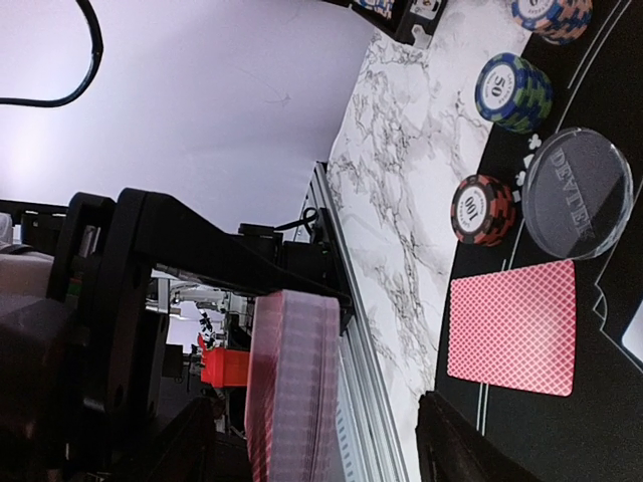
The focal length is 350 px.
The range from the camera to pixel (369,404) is 12.0in.
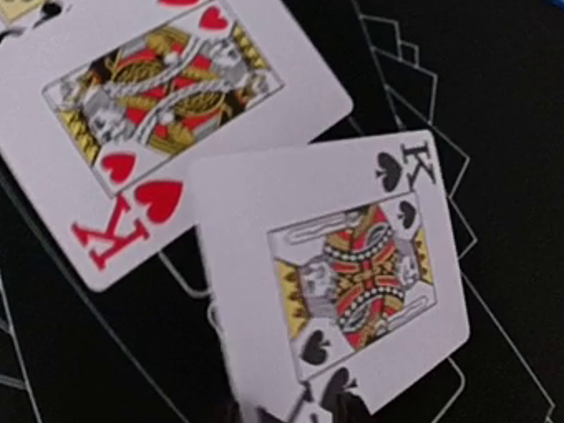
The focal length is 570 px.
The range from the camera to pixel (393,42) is 6.8in.
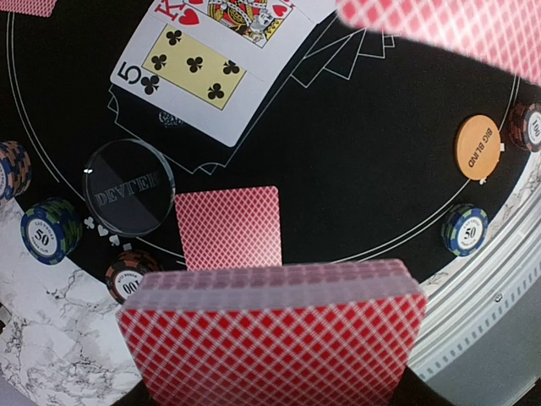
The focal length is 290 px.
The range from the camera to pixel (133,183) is 6.0in.
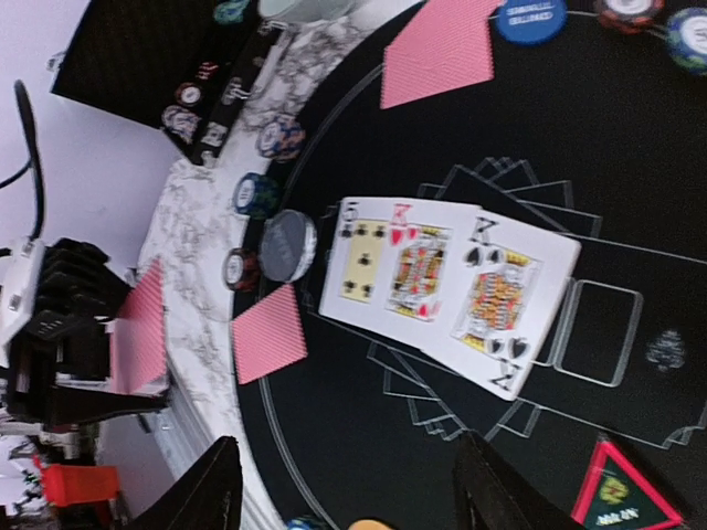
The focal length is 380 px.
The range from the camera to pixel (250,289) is 13.4in.
